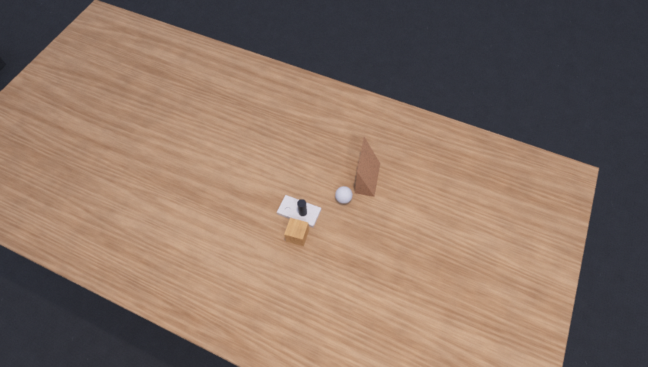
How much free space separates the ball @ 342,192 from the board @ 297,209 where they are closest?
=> 0.043 m
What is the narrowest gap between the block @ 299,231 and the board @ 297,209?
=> 0.008 m
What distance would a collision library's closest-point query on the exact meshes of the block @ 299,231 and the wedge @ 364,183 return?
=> 0.151 m
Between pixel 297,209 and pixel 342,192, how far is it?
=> 0.120 m
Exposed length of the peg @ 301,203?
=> 0.052 m
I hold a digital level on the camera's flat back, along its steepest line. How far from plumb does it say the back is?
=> 61°
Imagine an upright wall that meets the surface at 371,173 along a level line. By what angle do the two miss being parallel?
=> 25°
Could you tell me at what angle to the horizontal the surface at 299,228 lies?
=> 0°
